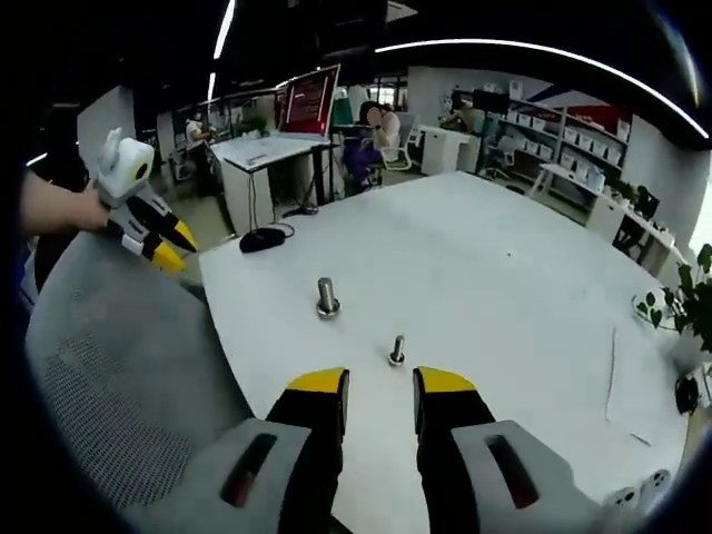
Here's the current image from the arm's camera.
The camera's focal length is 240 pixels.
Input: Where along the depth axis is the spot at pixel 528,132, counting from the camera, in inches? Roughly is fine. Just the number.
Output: 139
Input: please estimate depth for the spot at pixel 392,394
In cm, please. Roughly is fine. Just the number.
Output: 26
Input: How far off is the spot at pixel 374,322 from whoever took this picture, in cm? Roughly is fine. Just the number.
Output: 35
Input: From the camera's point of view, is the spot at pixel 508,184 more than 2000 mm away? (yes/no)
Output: yes
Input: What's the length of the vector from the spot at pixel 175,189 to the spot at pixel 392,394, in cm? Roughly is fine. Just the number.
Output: 506
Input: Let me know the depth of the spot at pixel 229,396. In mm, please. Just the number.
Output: 238
